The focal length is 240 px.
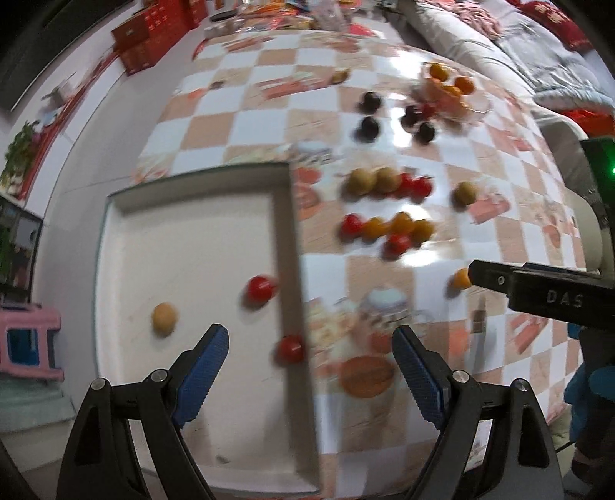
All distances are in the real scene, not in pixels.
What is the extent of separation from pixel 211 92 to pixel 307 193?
24.0 centimetres

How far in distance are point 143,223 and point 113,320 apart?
4.40 inches

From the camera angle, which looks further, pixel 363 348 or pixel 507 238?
pixel 507 238

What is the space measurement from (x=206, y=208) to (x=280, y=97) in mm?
187

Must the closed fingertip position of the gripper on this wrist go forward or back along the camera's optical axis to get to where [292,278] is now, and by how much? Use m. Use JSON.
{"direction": "forward", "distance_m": 0.074}

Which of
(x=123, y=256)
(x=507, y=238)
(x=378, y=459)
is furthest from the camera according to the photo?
(x=507, y=238)

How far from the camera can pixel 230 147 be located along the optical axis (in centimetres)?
24.1

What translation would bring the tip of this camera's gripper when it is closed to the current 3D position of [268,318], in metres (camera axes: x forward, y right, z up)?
(0.064, -0.035, -0.013)

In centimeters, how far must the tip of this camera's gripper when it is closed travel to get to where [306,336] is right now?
5.1

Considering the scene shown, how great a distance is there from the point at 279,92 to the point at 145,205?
0.230m

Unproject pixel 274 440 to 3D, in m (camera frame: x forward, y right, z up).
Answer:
(0.166, -0.031, -0.159)

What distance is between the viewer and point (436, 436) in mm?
172

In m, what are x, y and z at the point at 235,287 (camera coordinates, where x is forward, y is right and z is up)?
(0.200, -0.065, -0.021)

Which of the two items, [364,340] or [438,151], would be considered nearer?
[364,340]

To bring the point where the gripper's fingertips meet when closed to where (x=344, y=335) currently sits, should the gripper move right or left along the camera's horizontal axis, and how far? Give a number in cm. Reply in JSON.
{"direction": "right", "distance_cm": 3.1}

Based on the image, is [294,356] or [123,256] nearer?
[294,356]

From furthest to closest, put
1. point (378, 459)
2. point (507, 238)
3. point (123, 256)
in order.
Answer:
point (507, 238) → point (123, 256) → point (378, 459)

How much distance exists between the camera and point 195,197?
222 millimetres

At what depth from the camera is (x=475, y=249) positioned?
0.222m

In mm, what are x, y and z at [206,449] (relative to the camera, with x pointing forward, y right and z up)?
(158, -98, -178)

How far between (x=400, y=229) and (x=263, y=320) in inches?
5.88

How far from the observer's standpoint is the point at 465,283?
0.195 meters

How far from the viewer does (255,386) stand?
17.9 centimetres

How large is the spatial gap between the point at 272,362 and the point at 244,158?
0.686 ft

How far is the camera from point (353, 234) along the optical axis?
211 mm

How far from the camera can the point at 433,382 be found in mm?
66

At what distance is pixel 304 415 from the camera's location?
6.85 inches
